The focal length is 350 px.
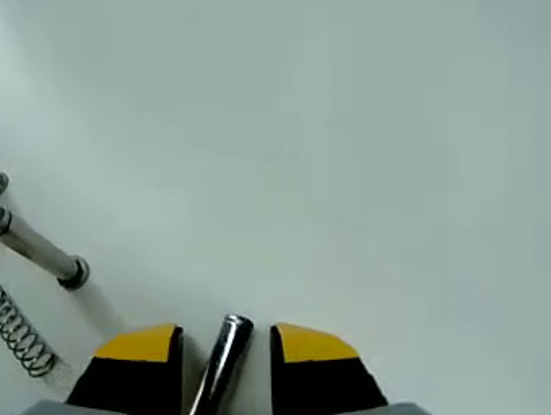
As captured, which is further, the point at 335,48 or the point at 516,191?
the point at 335,48

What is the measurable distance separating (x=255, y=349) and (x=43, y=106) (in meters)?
0.208

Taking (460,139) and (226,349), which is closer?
(226,349)

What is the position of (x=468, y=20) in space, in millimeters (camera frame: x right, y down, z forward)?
(178, -154, 234)

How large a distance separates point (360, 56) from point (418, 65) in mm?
41

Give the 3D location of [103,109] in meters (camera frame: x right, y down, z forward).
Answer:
(-0.106, -0.059, 0.187)

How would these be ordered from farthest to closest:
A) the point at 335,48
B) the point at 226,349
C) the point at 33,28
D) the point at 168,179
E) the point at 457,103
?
1. the point at 33,28
2. the point at 335,48
3. the point at 457,103
4. the point at 168,179
5. the point at 226,349

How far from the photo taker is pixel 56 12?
0.862 ft

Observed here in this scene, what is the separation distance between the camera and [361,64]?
0.201 meters

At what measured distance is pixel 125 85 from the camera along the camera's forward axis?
196 mm

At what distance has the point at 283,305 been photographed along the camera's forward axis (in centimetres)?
13.4

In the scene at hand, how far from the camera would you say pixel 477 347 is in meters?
0.122

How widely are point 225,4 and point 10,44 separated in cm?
22.8

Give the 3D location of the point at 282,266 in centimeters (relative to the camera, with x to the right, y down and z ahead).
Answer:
(0.3, 2.4, 14.2)

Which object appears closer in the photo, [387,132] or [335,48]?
[387,132]

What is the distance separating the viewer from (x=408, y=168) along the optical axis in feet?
0.537

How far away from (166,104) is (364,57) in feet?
0.429

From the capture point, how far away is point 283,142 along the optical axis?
172mm

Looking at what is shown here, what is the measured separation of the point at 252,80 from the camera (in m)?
0.194

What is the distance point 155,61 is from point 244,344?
0.186 metres

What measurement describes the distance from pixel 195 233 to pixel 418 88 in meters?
0.156

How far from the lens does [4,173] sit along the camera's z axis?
16.3cm

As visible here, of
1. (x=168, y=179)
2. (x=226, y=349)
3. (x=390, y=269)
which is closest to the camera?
(x=226, y=349)
